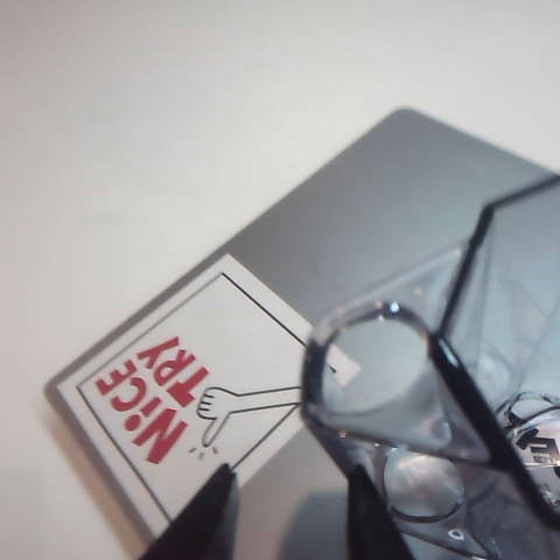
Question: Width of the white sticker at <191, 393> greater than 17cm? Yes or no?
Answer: No

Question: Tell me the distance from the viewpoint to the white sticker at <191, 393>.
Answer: 210mm

